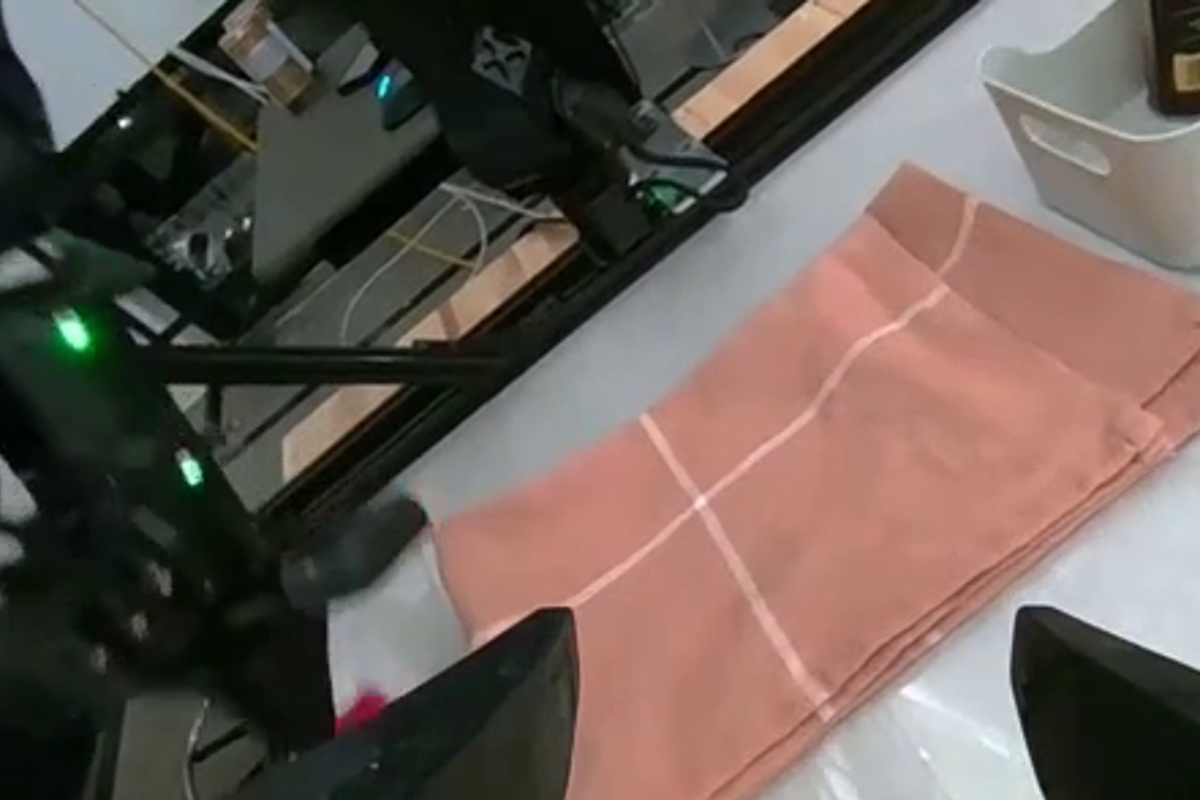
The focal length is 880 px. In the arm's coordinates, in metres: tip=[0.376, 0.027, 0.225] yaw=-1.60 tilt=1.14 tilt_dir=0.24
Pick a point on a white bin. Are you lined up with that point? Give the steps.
White bin: pixel (1179, 186)
Going straight down, the gripper lands: below the image
Gap right in the image ≈ 0.100 m
Gap up in the image ≈ 0.266 m
Image right, in the arm's axes = (cos(yaw), sin(yaw)) = (cos(-1.60), sin(-1.60)) = (-0.029, -1.000)
Image up, in the arm's axes = (-sin(yaw), cos(yaw)) = (1.000, -0.029)
Move = gap right * image right + gap up * image up = 0.100 * (-0.029, -1.000) + 0.266 * (1.000, -0.029) = (0.263, -0.108) m
New position = tip + move = (0.376, 0.027) + (0.263, -0.108) = (0.639, -0.081) m
Distance to move = sqrt(0.263^2 + (-0.108)^2) = 0.284 m
Lined up (within 0.02 m)? 0.284 >= 0.02, so no
